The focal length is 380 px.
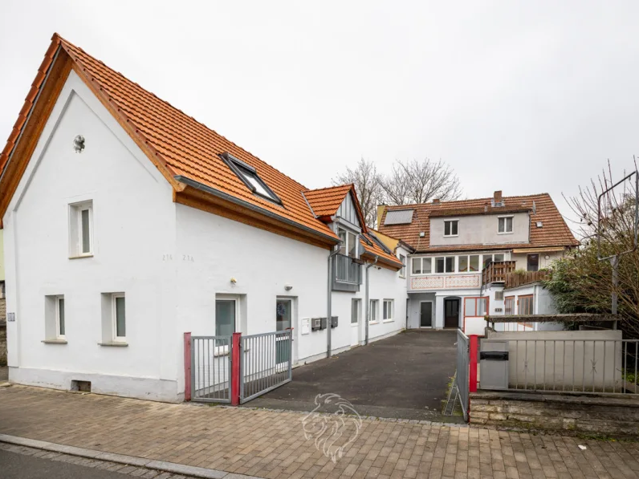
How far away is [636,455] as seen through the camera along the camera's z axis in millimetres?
4579

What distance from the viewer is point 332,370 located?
10.5 meters

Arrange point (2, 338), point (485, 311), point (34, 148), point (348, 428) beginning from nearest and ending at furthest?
1. point (348, 428)
2. point (34, 148)
3. point (2, 338)
4. point (485, 311)

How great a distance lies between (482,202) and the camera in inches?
1086

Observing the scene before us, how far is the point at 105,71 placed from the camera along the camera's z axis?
30.3 feet

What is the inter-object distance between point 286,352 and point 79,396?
171 inches

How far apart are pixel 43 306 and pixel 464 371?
9277 millimetres

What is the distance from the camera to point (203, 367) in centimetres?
717

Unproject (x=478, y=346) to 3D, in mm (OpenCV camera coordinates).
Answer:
(2500, 1673, 5799)

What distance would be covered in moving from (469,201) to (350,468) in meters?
26.8

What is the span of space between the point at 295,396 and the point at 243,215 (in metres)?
4.17

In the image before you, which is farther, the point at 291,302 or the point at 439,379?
the point at 291,302

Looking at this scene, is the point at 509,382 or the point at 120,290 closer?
the point at 509,382

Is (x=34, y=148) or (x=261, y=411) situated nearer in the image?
(x=261, y=411)

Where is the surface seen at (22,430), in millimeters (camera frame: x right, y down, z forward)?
(-4619, 2980, 6021)

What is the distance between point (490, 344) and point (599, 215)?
342 centimetres

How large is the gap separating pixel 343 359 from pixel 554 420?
7659 mm

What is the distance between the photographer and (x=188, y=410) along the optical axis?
671 centimetres

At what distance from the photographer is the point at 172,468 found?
15.0 ft

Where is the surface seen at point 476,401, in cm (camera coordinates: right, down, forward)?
(237, 245, 559)

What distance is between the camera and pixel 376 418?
6.04m

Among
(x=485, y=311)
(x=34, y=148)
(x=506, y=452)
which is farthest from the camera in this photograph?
(x=485, y=311)

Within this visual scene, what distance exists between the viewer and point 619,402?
506cm
